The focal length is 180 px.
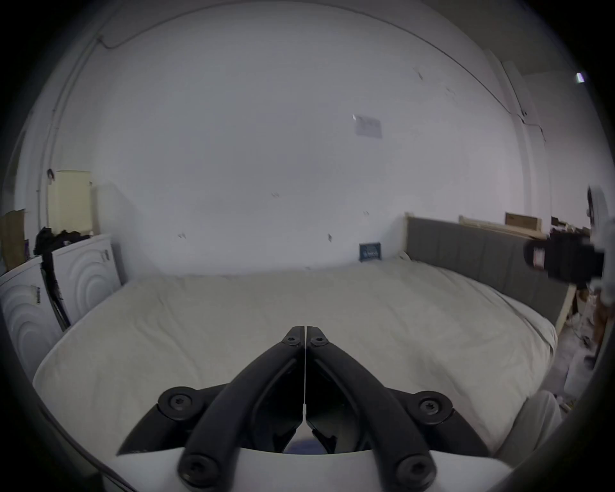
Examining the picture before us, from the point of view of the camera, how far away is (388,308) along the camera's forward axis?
62.3 centimetres

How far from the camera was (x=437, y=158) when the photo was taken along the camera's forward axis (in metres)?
1.249

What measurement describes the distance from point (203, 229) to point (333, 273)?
0.844 m

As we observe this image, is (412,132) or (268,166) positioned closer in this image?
(268,166)

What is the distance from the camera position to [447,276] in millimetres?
769

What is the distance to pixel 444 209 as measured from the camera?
136.4cm

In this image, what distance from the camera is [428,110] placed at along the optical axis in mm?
1132

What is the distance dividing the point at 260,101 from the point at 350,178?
31.40 inches

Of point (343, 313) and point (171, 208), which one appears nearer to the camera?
point (343, 313)

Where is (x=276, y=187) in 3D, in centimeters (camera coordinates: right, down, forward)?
(-18.8, -36.4, 106.7)

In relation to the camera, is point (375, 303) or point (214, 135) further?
point (214, 135)

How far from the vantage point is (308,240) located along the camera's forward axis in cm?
117.3

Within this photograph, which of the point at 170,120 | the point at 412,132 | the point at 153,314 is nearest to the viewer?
the point at 153,314

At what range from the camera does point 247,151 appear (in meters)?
0.982

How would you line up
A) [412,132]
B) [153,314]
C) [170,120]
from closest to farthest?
[153,314]
[170,120]
[412,132]

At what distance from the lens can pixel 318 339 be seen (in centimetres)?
9.2

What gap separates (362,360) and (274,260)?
855 millimetres

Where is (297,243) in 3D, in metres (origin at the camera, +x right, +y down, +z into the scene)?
(-0.064, -0.025, 1.164)

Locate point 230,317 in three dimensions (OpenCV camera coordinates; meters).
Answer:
(-0.284, 0.259, 0.598)

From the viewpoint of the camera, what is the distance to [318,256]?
120.8 cm

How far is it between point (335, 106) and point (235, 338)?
142.1 centimetres

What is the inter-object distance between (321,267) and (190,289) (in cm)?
78.2

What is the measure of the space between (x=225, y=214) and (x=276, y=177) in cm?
38.7
